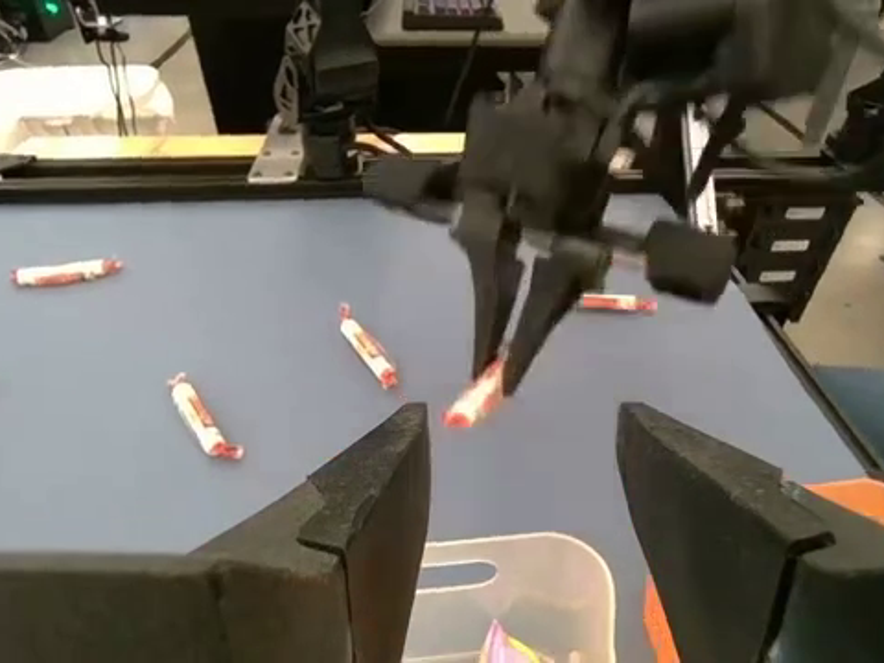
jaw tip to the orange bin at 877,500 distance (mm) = 253
